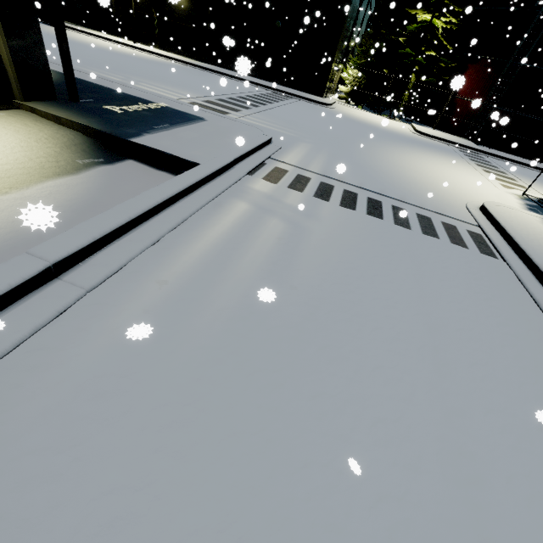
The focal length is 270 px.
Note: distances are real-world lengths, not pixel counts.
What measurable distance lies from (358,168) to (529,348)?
25.0 ft

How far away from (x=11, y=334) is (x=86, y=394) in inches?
37.4

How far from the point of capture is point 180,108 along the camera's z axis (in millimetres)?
9844

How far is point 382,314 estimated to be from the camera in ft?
12.9

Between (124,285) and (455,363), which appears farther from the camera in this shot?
(455,363)

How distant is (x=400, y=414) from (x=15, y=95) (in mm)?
10313

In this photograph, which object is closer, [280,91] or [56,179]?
[56,179]

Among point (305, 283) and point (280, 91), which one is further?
point (280, 91)

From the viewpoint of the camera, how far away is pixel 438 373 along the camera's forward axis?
10.8 ft

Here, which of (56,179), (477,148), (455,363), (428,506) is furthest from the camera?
(477,148)

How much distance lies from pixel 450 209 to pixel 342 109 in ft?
65.9

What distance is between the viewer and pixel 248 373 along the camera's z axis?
277 centimetres

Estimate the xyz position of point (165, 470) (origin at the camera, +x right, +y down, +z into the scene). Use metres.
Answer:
(-0.78, 1.48, 2.02)

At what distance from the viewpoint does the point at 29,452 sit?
1.93 metres

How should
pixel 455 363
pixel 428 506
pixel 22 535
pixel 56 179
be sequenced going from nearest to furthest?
pixel 22 535 → pixel 428 506 → pixel 455 363 → pixel 56 179

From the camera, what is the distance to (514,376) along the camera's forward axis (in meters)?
3.54

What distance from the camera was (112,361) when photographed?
2553 millimetres

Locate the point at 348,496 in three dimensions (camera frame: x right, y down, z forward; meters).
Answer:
(0.61, 1.78, 2.14)

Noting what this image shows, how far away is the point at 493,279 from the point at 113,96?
12.0m

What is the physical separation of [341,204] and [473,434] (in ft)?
17.4

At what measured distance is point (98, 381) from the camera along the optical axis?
94.3 inches

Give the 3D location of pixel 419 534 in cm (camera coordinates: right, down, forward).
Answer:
(112, 199, 206)

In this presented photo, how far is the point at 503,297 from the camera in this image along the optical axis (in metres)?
5.06
